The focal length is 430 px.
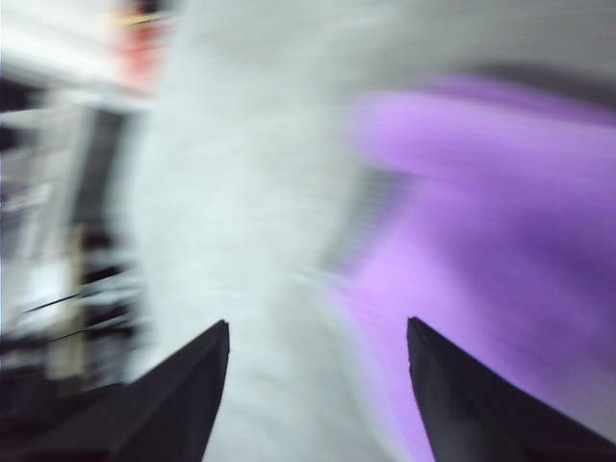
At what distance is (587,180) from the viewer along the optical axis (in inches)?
4.82

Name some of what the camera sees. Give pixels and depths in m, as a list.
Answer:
- cloth (481, 241): 0.151 m

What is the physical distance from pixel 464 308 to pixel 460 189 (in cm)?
4.3

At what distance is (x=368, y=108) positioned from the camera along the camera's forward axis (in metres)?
0.225

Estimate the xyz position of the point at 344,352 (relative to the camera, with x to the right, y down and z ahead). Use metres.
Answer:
(0.014, 0.061, 0.217)

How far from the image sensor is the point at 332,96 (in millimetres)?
250

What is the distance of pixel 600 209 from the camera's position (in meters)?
0.121

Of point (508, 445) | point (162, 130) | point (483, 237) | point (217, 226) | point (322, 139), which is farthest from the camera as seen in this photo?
point (162, 130)

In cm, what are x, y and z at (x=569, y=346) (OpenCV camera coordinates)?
(7.4, 3.4, 12.8)

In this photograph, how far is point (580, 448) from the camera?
2.62 inches

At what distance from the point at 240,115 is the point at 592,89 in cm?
25.5

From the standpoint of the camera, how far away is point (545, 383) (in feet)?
0.434

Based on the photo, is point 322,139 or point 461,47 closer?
point 461,47

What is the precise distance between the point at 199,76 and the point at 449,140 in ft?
1.101

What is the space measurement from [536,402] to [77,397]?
0.516 metres

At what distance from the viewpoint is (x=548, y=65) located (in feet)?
0.502

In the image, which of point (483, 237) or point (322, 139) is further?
point (322, 139)

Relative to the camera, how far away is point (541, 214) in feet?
0.440
